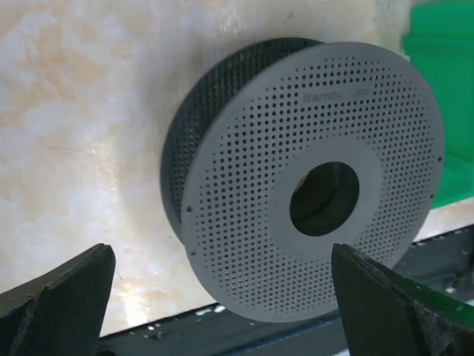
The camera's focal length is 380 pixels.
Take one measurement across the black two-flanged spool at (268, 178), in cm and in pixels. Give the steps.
Actual size ≈ 20.6 cm
Opposite edges: (161, 172), (436, 189)
Apparent size = √((436 − 161)² + (189 − 172)²) = 276 px
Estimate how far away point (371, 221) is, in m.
0.278
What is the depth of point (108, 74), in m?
0.242
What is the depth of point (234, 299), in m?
0.262
